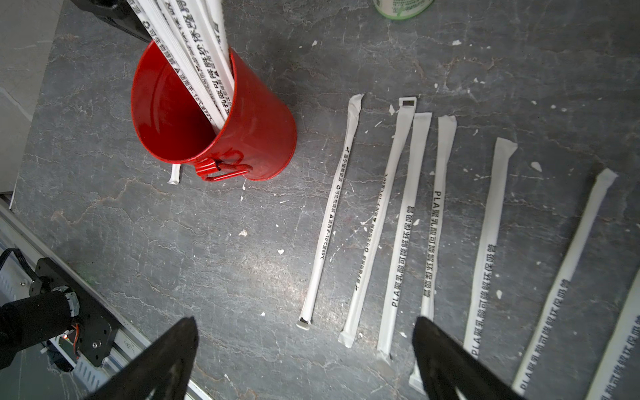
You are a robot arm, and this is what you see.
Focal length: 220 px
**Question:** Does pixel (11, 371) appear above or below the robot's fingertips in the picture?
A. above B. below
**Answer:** B

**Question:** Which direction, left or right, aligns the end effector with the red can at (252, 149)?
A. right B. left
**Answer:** B

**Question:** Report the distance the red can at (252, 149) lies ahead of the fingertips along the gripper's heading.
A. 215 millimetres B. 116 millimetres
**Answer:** B

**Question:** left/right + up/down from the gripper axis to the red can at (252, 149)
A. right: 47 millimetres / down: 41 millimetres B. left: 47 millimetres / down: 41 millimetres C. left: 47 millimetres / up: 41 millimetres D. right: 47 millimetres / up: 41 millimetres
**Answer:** C

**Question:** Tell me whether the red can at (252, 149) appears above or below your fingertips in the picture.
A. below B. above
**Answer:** B

